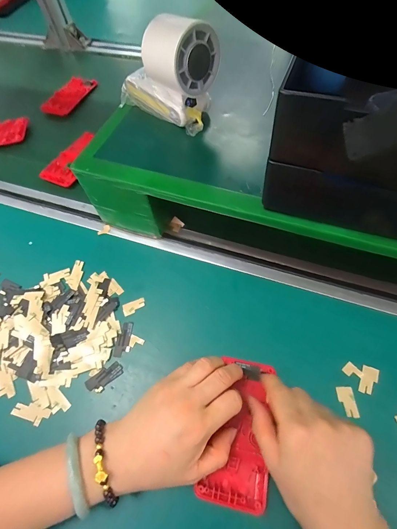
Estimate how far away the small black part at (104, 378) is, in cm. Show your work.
Opposite edges: (88, 390), (120, 364)
Actual size ≈ 4.5 cm
Size in the image = √((120 - 88)² + (390 - 364)²) = 41 px
Focal length ≈ 290 px
Depth = focal length · actual size / size in the image = 290 · 4.5 / 41 = 31.8 cm
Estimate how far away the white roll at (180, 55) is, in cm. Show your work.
Opposite edges: (182, 16), (182, 94)
Actual size ≈ 7.8 cm
Size in the image = 94 - 16 = 78 px
Depth = focal length · actual size / size in the image = 290 · 7.8 / 78 = 29.0 cm
